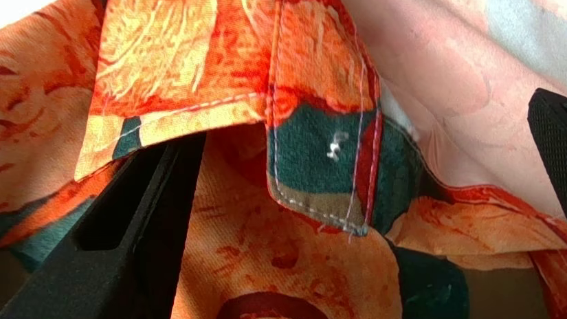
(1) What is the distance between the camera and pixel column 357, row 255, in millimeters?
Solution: 137
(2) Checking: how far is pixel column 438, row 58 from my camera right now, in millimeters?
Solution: 169
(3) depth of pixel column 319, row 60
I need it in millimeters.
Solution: 100
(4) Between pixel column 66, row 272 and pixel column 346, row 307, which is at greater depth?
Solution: pixel column 346, row 307
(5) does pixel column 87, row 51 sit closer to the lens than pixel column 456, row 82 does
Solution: yep
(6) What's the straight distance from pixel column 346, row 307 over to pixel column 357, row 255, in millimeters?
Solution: 15
